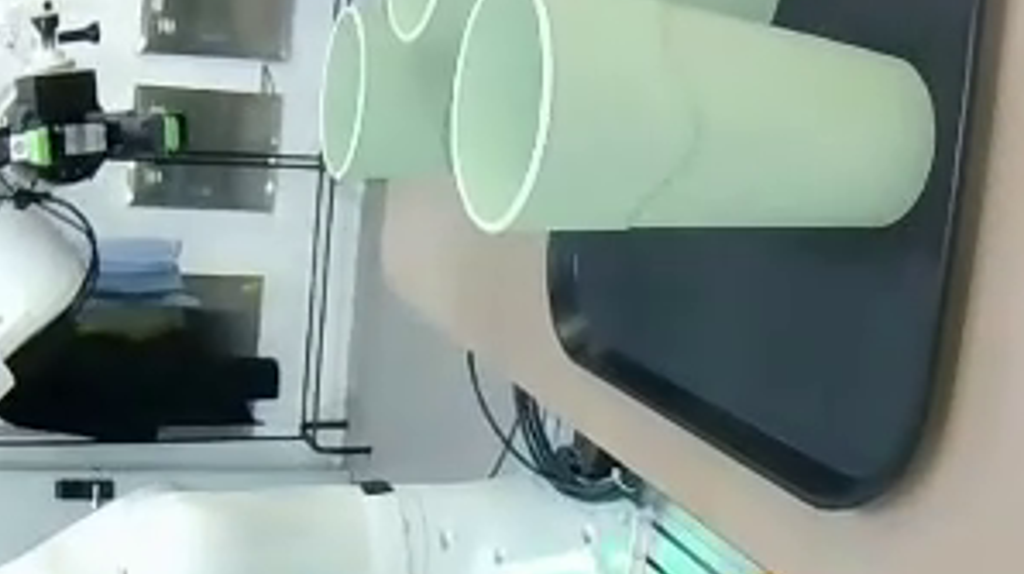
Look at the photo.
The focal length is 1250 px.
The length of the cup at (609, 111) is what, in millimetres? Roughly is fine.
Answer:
about 172 mm
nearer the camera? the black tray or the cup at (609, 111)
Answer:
the cup
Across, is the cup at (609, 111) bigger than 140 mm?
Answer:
no
